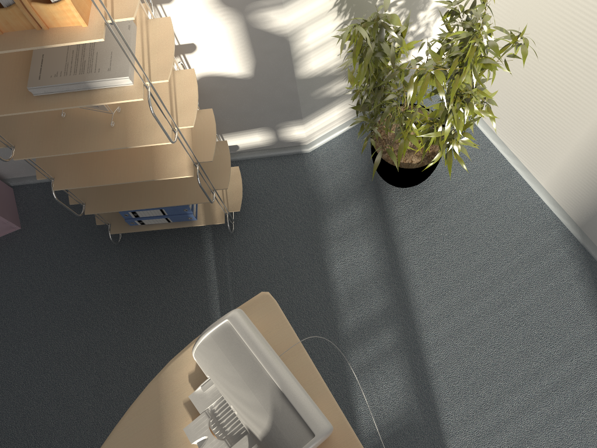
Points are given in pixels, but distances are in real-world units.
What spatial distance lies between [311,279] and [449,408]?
2.62ft

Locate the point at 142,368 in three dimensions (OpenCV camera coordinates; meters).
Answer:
(-0.70, 0.65, 2.33)

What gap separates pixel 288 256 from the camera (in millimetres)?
2448

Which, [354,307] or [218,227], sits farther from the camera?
[218,227]

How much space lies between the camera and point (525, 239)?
2.36 m

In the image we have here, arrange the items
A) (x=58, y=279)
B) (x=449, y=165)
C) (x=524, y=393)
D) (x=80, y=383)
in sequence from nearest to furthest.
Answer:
(x=449, y=165) → (x=524, y=393) → (x=80, y=383) → (x=58, y=279)

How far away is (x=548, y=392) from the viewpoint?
2.13 m

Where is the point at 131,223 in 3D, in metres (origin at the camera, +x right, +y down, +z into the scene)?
(-0.78, 0.00, 2.41)

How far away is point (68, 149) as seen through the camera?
174cm

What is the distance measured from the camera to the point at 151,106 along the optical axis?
1497 mm

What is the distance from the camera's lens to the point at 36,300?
2.50 meters

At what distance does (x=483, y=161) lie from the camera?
2519 mm

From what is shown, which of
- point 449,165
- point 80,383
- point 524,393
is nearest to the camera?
point 449,165

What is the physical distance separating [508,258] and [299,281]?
95 centimetres

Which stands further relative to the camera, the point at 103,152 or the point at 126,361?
the point at 126,361

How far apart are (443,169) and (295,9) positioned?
1.14 m

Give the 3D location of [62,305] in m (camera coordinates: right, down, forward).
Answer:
(-1.13, 0.39, 2.48)

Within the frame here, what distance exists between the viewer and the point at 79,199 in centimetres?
218

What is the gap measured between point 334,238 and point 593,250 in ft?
3.77

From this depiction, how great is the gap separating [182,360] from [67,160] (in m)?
0.96

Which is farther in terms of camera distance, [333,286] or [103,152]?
[333,286]

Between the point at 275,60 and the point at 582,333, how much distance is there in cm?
171

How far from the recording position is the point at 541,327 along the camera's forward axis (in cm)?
222
